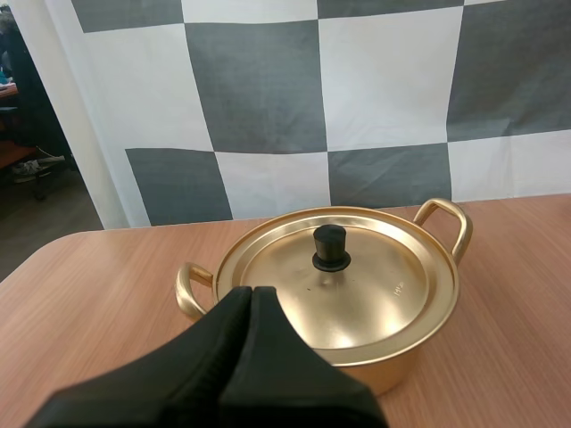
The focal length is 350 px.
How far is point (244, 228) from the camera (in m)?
0.447
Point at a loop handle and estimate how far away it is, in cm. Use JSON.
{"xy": [446, 222], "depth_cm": 41.2}
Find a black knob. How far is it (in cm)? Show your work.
Position in the image: (329, 248)
Edges: (331, 224), (331, 271)
Size in pixels = 271 - 224 = 47 px
Real size ≈ 3.3 cm
Distance from the camera = focal length · real size / size in pixels = 350 · 3.3 / 47 = 24.6 cm
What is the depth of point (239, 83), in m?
0.423
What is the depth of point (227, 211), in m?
0.535
